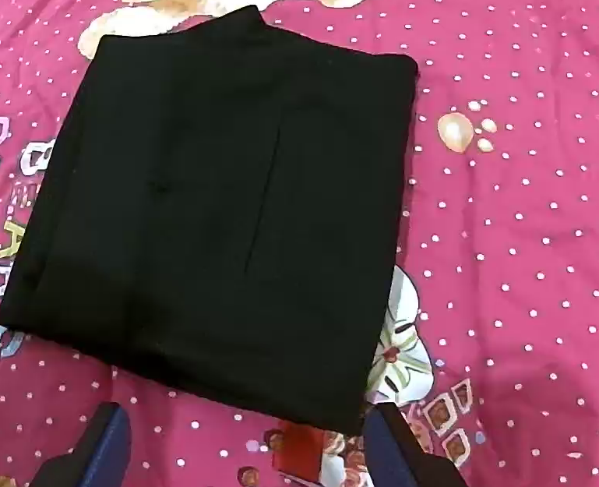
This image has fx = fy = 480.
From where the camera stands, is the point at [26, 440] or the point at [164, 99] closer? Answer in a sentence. The point at [26, 440] is nearer.
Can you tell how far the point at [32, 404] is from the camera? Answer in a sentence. Its depth is about 22.2 cm.
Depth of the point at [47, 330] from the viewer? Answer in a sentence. It's about 21.9 cm away.
